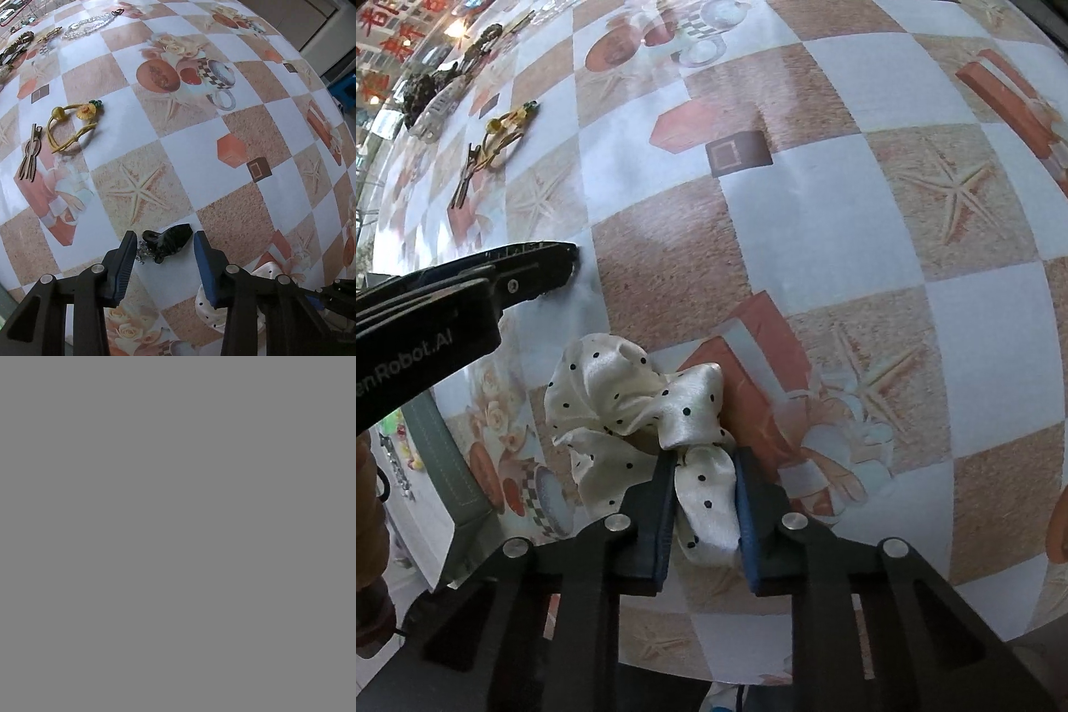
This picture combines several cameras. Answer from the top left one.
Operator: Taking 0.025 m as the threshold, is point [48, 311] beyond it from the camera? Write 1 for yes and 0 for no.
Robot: 1
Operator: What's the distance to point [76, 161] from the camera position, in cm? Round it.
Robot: 13 cm from the camera.
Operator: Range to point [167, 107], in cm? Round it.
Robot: 15 cm.
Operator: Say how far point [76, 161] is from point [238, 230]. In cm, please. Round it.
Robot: Close to 15 cm.
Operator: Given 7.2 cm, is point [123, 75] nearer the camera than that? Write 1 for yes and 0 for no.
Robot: 0
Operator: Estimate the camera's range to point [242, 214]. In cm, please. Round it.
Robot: I'd estimate 14 cm.
